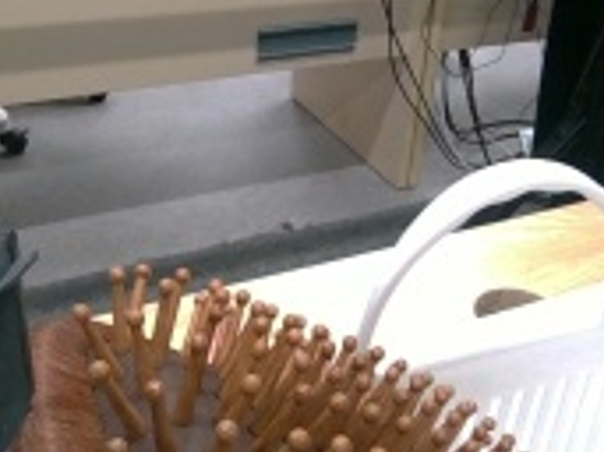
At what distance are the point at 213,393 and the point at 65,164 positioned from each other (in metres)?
1.733

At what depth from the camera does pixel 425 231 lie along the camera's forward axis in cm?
18.2

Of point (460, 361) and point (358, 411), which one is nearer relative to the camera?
point (358, 411)

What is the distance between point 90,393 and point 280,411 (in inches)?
1.02

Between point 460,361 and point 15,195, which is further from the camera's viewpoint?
point 15,195

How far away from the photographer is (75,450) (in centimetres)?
9.4

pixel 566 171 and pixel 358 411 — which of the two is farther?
pixel 566 171

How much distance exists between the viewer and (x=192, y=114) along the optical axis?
2.017 m

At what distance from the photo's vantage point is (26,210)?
1582mm

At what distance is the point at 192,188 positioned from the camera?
1.694 meters

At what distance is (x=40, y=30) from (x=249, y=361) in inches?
48.96

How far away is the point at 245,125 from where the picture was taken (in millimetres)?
1983

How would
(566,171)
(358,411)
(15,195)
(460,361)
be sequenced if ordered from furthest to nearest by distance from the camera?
(15,195) → (460,361) → (566,171) → (358,411)

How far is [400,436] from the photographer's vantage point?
0.367 ft

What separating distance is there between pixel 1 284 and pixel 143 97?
207.0 cm

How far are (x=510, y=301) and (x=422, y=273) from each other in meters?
0.052

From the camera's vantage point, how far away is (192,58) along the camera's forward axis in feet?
4.548

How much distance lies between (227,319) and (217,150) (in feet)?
5.762

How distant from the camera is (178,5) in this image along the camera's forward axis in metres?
1.314

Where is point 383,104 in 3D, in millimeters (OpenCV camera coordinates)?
(180, -272, 1706)

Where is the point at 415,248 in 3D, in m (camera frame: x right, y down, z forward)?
(0.026, 0.005, 0.181)

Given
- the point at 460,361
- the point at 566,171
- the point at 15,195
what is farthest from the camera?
the point at 15,195

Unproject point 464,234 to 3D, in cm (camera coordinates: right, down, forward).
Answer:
(10.2, 0.6, 48.6)
